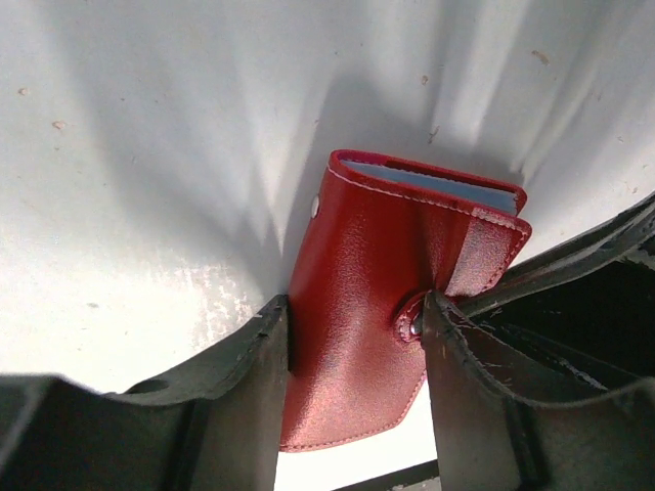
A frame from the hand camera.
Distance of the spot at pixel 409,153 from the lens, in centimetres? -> 12
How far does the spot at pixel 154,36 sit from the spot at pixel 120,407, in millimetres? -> 73
